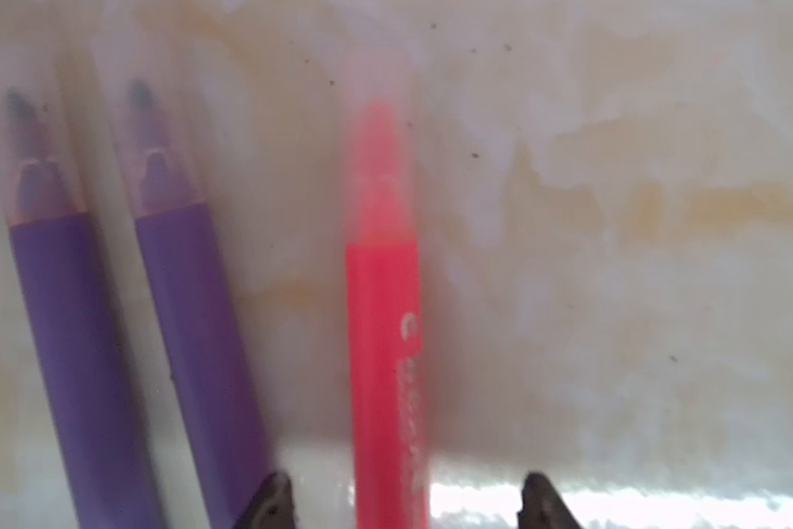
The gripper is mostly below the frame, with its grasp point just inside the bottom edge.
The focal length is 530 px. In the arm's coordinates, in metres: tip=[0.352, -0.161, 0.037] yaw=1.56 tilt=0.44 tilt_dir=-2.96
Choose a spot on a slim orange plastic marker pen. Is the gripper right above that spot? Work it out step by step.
Slim orange plastic marker pen: pixel (377, 166)
Spot straight below the gripper: (403, 469)
Offset right in the picture ≈ -0.007 m
Offset up in the picture ≈ 0.057 m
Picture right, in the arm's axes = (cos(yaw), sin(yaw)) = (cos(1.56), sin(1.56)) = (0.011, 1.000)
Picture up, in the arm's axes = (-sin(yaw), cos(yaw)) = (-1.000, 0.011)
Move = offset right · picture right + offset up · picture up = -0.007 · (0.011, 1.000) + 0.057 · (-1.000, 0.011) = (-0.057, -0.006) m
Target = tip + move = (0.352, -0.161) + (-0.057, -0.006) = (0.295, -0.167) m
Distance to move = √((-0.057)² + (-0.006)²) = 0.057 m
Lined up (within 0.02 m)? 0.057 ≥ 0.02, so no
